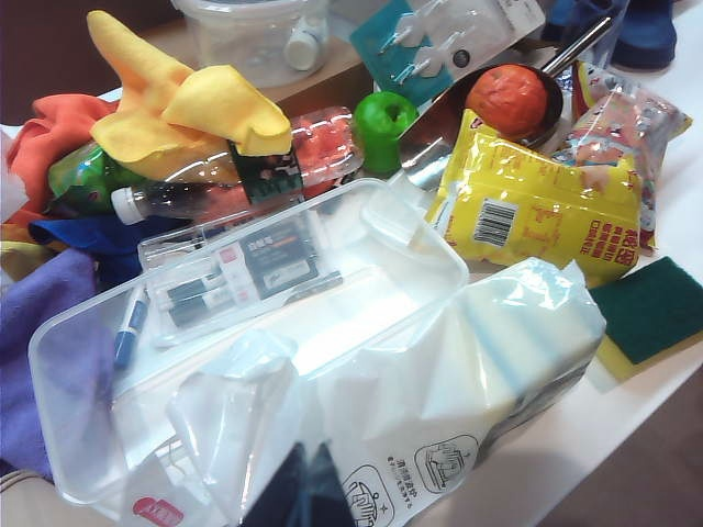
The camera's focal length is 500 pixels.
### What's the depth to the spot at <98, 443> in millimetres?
approximately 363 millimetres

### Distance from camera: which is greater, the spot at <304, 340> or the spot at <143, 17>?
the spot at <143, 17>

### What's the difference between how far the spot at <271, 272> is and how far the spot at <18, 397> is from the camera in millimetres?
approximately 92 millimetres

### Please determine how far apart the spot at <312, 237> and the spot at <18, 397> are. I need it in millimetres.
approximately 269 millimetres

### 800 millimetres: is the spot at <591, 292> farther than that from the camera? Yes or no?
no

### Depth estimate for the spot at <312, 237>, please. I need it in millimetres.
approximately 486 millimetres

